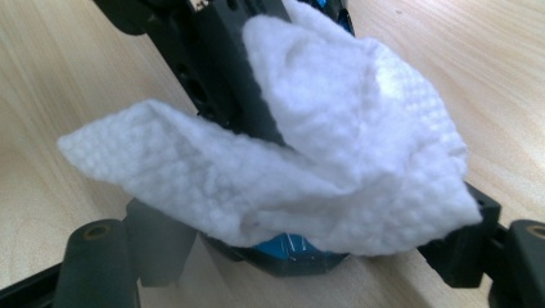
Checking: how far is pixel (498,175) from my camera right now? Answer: about 11 cm
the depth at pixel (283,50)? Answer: about 5 cm
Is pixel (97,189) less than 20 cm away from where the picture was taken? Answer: yes
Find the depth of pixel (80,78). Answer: about 14 cm
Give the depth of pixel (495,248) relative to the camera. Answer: about 6 cm
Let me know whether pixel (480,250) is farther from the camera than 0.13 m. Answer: no
